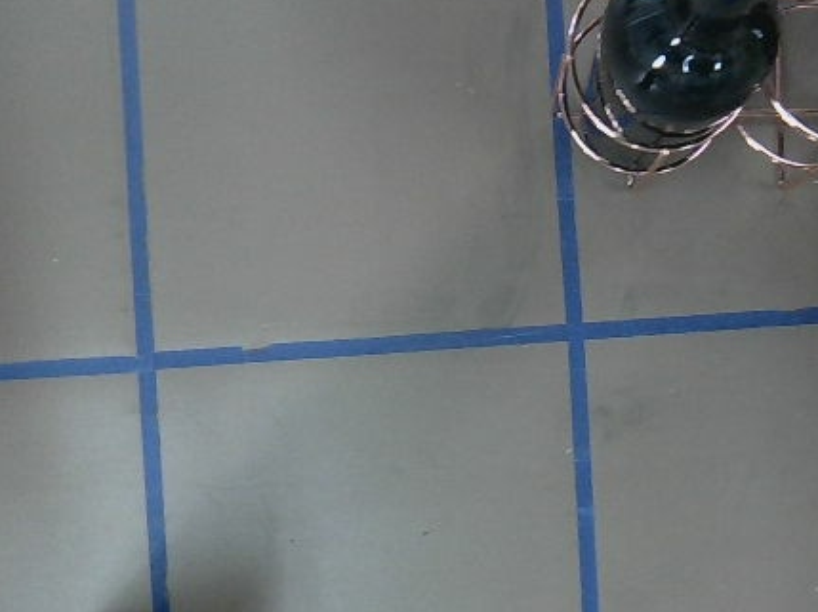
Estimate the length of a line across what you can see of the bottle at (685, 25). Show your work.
True size: about 6.7 cm
Edges: (609, 5), (776, 50)
Apparent size = sqrt((776 - 609)^2 + (50 - 5)^2) = 173 px
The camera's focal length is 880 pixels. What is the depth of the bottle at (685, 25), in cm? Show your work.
Depth = focal length * true size / apparent size = 880 * 6.7 / 173 = 34.1 cm
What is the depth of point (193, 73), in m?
0.497
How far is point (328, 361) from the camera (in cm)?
50.2
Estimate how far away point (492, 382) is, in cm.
50.5
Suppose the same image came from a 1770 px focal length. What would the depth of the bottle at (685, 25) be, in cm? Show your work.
Depth = focal length * true size / apparent size = 1770 * 6.7 / 173 = 68.5 cm
